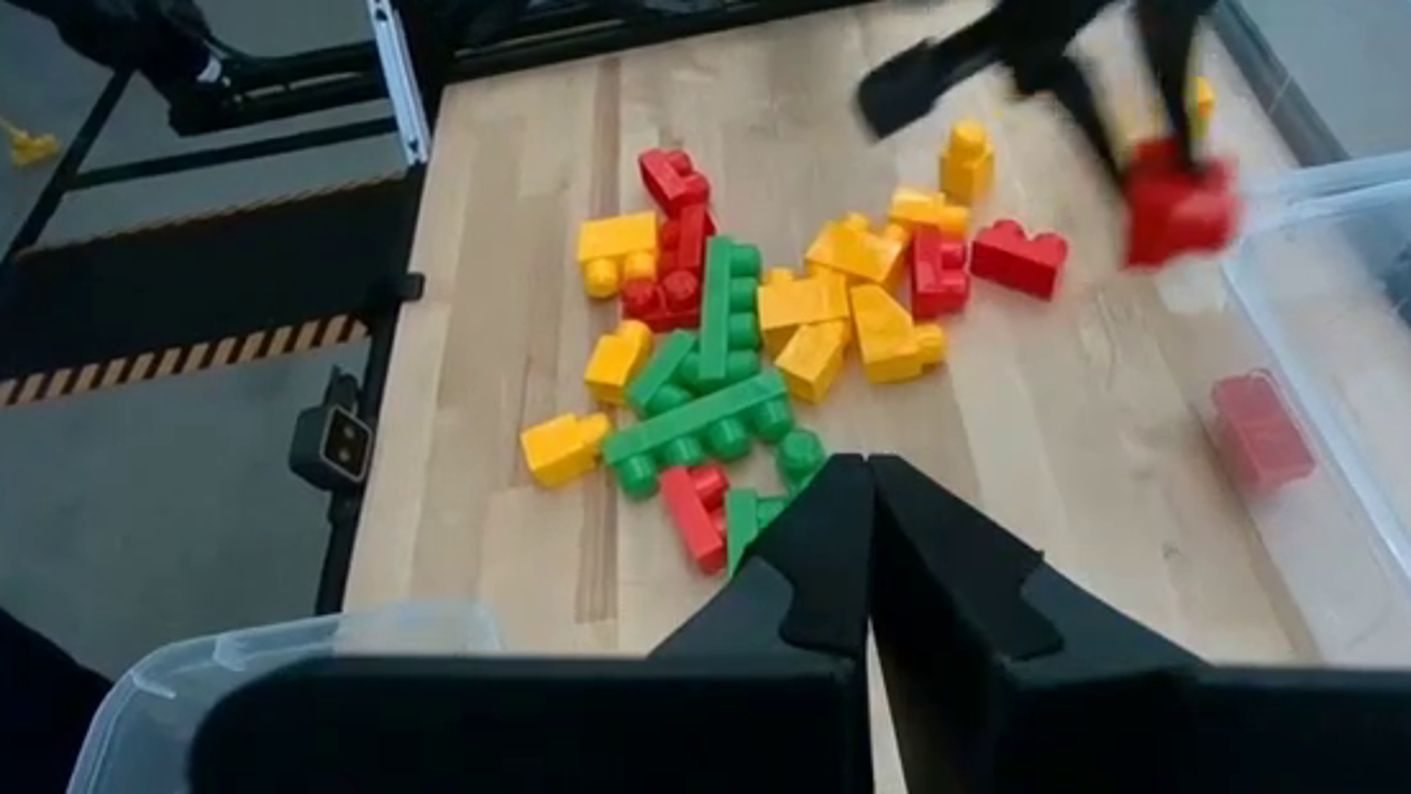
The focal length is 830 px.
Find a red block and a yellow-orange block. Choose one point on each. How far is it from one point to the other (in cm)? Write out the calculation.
Red block: pixel (1012, 259), depth ≈ 58.8 cm
Yellow-orange block: pixel (564, 439), depth ≈ 54.9 cm
Offset across the image ≈ 33.2 cm
Depth offset = 58.8 - 54.9 = 3.9 cm
Distance = √(offset across the image² + depth offset²) = √(33.2² + 3.9²) = 33.4 cm
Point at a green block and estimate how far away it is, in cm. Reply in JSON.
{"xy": [654, 395], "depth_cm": 55.3}
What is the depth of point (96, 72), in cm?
254.5
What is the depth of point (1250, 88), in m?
0.682
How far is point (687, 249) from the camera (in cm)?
62.5
